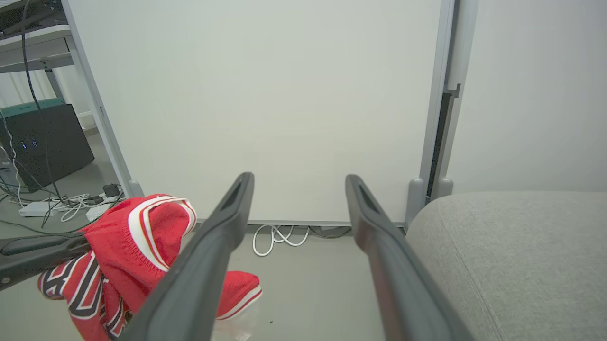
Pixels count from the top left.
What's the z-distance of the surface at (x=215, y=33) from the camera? It's 0.587 m away.
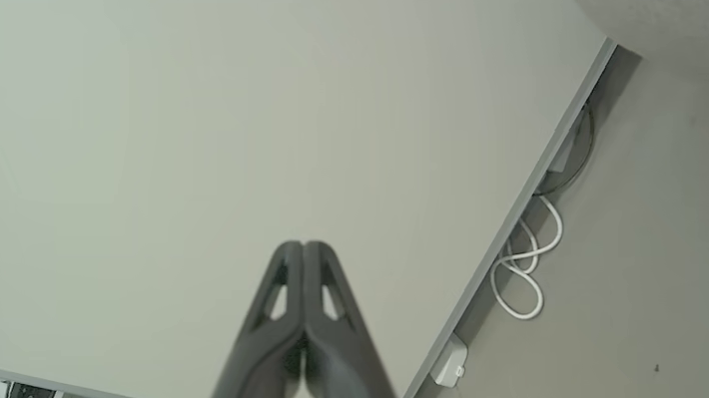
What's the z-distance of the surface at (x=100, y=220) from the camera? It's 0.743 m away.
